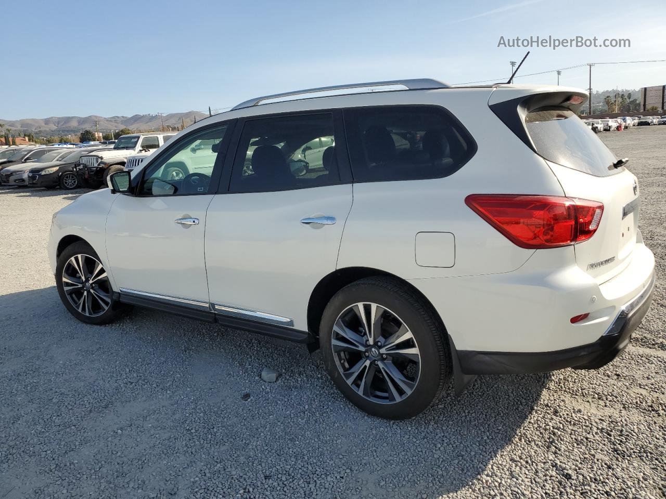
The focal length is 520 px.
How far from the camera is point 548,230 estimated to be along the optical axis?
8.11 ft

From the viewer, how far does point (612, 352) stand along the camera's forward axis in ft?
8.76

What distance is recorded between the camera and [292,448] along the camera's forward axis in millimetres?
2885

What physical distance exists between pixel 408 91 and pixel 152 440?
2.51 m

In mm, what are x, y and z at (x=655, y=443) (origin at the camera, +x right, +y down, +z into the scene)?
(1707, 1026, 2748)

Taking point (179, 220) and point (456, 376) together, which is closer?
point (456, 376)

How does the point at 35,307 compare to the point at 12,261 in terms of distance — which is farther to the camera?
the point at 12,261

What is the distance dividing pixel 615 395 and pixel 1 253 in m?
8.94

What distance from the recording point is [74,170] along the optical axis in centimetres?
1944

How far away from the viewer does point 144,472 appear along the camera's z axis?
2.71m

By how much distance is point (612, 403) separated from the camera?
316 cm

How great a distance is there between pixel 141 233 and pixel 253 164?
120cm

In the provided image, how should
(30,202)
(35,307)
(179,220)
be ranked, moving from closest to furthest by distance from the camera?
(179,220), (35,307), (30,202)

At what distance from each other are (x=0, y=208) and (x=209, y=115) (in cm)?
1410

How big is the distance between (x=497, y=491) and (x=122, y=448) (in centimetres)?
203

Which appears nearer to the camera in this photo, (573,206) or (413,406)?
(573,206)

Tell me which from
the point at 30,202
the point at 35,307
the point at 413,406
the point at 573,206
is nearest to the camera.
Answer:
the point at 573,206

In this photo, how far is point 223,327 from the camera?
4660mm

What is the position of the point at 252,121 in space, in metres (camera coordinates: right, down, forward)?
(-0.58, -0.92, 3.74)

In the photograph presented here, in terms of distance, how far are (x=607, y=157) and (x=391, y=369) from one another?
1820mm

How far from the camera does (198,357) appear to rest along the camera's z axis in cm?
410

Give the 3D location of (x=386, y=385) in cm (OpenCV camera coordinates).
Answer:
(32, 82, 311)

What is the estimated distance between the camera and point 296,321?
11.1ft
